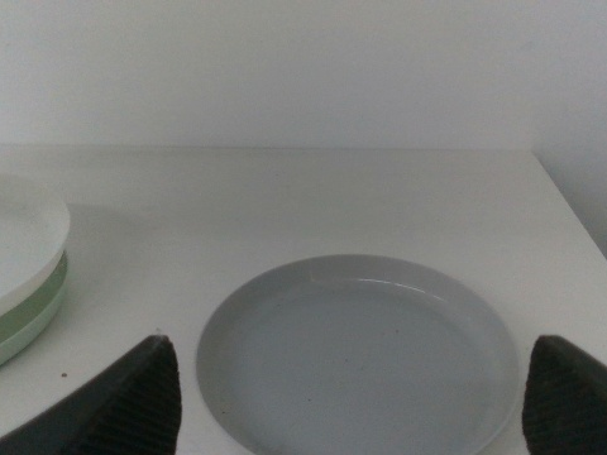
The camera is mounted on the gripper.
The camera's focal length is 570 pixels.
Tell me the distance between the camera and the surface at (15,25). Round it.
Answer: ~58 cm
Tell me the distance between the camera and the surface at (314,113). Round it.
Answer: ~61 cm
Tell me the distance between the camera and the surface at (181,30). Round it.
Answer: ~58 cm
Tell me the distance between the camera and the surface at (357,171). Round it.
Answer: ~59 cm
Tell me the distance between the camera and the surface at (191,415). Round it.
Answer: ~32 cm
